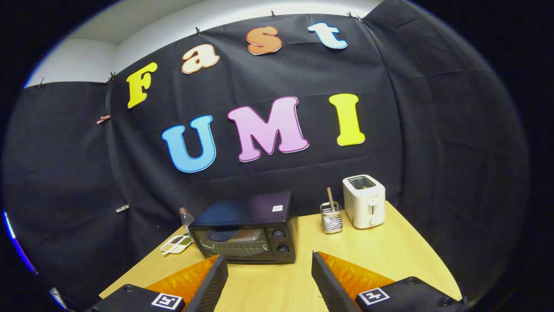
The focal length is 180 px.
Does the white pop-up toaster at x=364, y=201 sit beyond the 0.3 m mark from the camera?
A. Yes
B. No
A
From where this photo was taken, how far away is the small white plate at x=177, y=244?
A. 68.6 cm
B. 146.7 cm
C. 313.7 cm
A
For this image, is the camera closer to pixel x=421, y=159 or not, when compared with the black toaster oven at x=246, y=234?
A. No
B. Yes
A
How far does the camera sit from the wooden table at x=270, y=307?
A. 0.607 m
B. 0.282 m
B
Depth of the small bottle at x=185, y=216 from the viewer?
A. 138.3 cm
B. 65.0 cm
B
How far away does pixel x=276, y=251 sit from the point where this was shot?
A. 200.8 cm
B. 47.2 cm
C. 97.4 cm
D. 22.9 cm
B
